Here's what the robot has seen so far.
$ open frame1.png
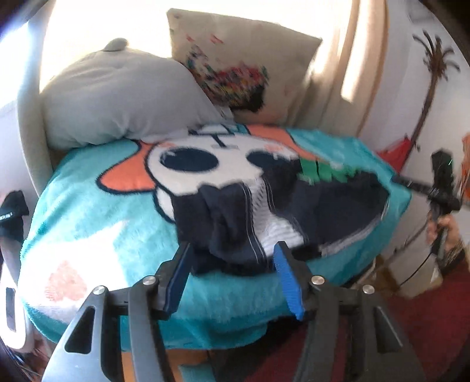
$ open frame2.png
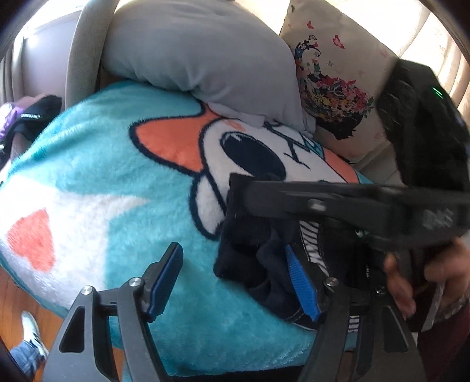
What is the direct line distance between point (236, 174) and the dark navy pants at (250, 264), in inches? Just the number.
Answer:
3.1
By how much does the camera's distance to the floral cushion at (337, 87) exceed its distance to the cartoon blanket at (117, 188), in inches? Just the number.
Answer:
4.8
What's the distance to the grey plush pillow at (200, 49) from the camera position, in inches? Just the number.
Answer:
7.4
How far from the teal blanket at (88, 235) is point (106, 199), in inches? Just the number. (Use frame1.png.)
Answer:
2.2
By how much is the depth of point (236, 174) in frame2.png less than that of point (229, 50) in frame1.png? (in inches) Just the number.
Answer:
4.9
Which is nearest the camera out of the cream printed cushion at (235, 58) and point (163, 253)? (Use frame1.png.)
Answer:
point (163, 253)
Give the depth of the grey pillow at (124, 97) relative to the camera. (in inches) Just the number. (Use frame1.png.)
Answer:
9.5
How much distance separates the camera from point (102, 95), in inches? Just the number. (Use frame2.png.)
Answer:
6.9
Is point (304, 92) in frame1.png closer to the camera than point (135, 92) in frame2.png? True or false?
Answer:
false
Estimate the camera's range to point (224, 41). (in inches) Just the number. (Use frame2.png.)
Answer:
7.3
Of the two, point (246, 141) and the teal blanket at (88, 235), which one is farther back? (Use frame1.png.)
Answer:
point (246, 141)
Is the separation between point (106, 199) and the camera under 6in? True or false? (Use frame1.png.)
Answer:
false
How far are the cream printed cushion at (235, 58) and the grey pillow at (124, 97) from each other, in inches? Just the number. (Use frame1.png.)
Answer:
9.4
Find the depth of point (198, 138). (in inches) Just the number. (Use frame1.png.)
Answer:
14.6
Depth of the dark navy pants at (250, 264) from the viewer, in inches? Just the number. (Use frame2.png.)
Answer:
4.6
